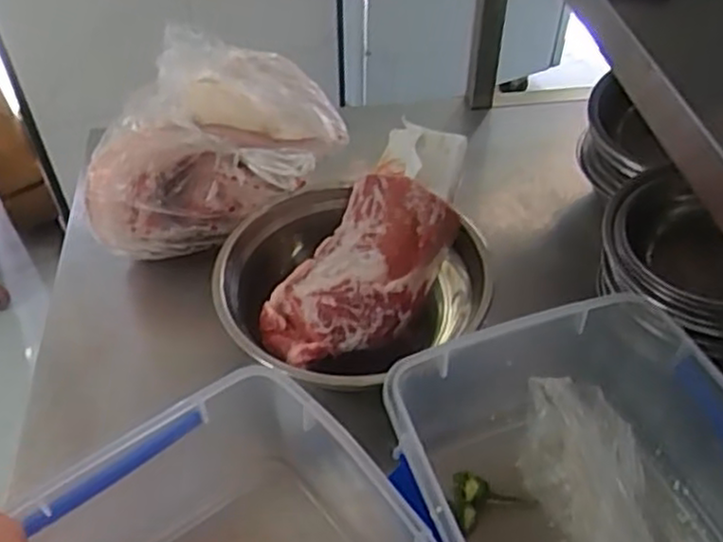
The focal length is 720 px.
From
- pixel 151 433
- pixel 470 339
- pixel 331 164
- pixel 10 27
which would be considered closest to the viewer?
pixel 151 433

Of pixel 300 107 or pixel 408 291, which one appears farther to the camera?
pixel 300 107

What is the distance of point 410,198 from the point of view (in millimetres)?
664

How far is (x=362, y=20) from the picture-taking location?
187.1 cm

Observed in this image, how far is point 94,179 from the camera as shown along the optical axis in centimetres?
67.5

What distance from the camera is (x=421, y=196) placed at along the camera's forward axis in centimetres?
66.5

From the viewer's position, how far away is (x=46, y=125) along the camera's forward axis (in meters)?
1.65

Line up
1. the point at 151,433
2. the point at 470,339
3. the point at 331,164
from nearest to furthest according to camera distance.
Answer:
the point at 151,433 < the point at 470,339 < the point at 331,164

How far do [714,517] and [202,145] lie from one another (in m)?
0.54

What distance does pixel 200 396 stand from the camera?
1.683ft

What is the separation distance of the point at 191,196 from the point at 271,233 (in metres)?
0.09

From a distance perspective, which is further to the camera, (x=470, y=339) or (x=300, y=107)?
(x=300, y=107)

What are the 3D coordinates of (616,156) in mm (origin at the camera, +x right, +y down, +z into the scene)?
(259, -116, 734)

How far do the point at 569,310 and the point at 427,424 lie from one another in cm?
14.5

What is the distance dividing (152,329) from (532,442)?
411mm

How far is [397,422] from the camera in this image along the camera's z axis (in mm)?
503

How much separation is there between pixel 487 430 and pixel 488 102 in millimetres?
493

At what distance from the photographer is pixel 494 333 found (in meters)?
0.56

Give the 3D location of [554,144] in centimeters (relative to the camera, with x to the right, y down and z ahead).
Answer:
(25.1, -16.4, 93.9)

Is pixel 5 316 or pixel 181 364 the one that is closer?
pixel 181 364

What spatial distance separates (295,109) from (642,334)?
0.40 meters

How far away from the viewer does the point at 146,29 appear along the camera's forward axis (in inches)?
62.59

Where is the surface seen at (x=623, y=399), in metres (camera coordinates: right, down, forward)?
(0.224, 0.110, 0.619)
